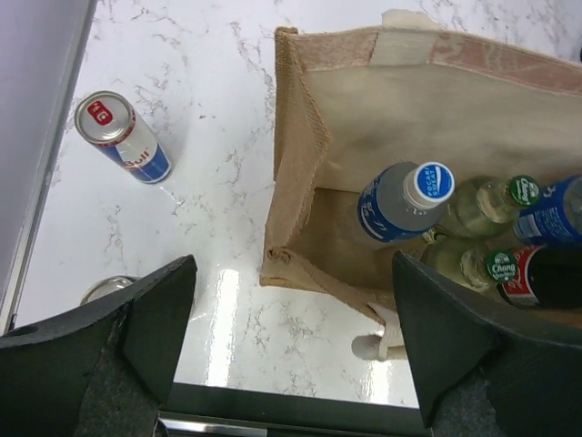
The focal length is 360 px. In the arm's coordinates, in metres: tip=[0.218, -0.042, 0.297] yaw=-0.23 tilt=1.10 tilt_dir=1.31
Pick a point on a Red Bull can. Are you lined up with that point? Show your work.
Red Bull can: pixel (123, 138)
Going straight down, the gripper lands at: (290, 269)
Error right in the image: about -0.149 m
Error up in the image: about 0.132 m
Image right, in the arm's axes = (cos(yaw), sin(yaw)) = (cos(-0.23), sin(-0.23)) = (0.974, -0.228)
Image up, in the arm's axes = (-sin(yaw), cos(yaw)) = (0.228, 0.974)
Move = error right * image right + error up * image up = -0.149 * (0.974, -0.228) + 0.132 * (0.228, 0.974) = (-0.115, 0.163) m
Target = tip + move = (0.218, -0.042) + (-0.115, 0.163) = (0.103, 0.121) m
Length of the move = sqrt((-0.115)^2 + 0.163^2) = 0.199 m
Lined up (within 0.02 m)? 0.199 >= 0.02, so no
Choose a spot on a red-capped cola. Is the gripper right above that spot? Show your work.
Red-capped cola: pixel (544, 278)
Going straight down, the gripper lands at: (290, 269)
Error right in the image: about 0.210 m
Error up in the image: about 0.001 m
Image right, in the arm's axes = (cos(yaw), sin(yaw)) = (cos(-0.23), sin(-0.23)) = (0.974, -0.228)
Image up, in the arm's axes = (-sin(yaw), cos(yaw)) = (0.228, 0.974)
Move = error right * image right + error up * image up = 0.210 * (0.974, -0.228) + 0.001 * (0.228, 0.974) = (0.205, -0.047) m
Target = tip + move = (0.218, -0.042) + (0.205, -0.047) = (0.423, -0.089) m
Length of the move = sqrt(0.205^2 + (-0.047)^2) = 0.210 m
Lined up (within 0.02 m)? 0.210 >= 0.02, so no
